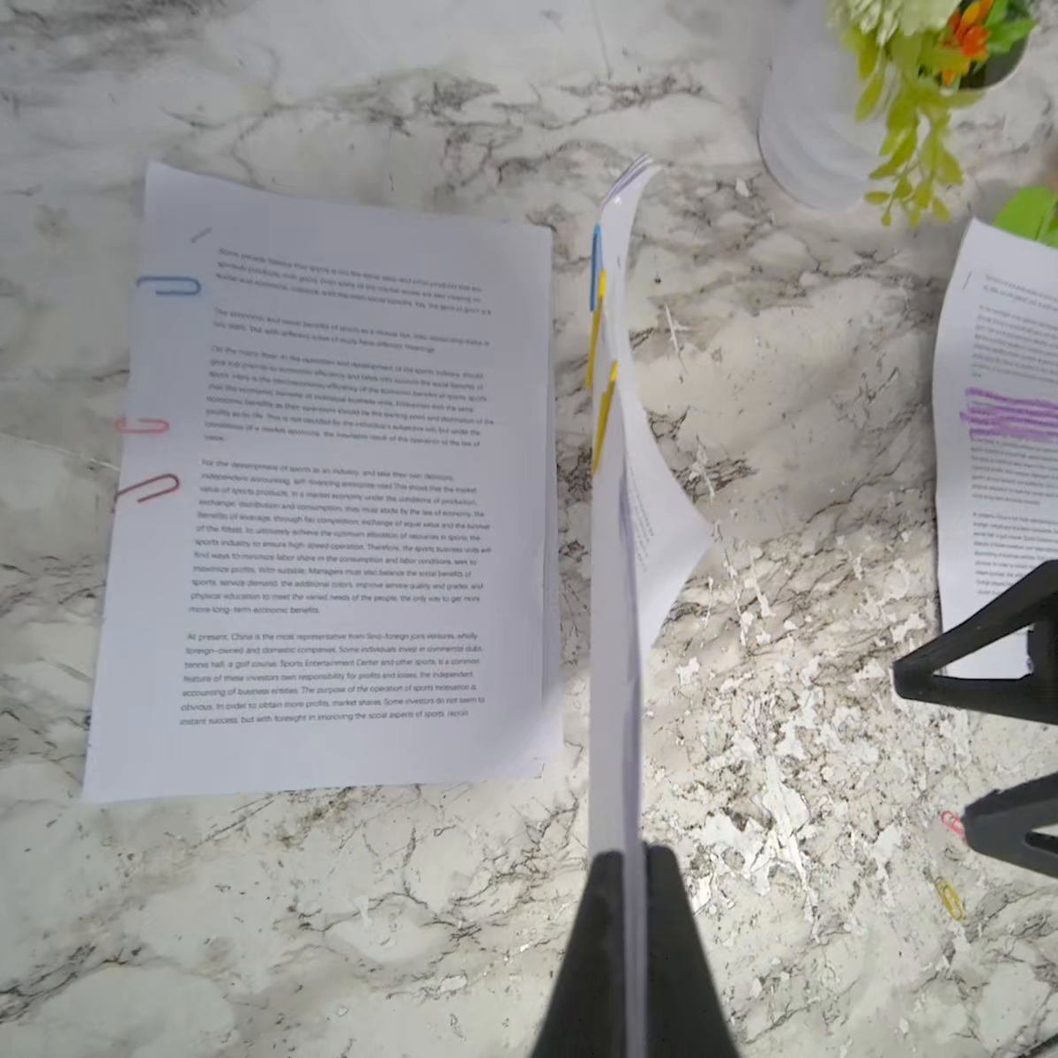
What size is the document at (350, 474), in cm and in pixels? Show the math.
Actual size ≈ 30.2 cm
Opposite edges: (319, 786), (377, 208)
Size in the image = √((377 - 319)² + (786 - 208)²) = 581 px
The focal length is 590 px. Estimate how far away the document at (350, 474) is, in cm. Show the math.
Depth = focal length · actual size / size in the image = 590 · 30.2 / 581 = 30.7 cm
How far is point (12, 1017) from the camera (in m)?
0.264
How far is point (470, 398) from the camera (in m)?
0.346
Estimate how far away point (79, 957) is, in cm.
27.2
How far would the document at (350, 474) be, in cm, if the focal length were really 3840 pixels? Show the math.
Depth = focal length · actual size / size in the image = 3840 · 30.2 / 581 = 199.6 cm
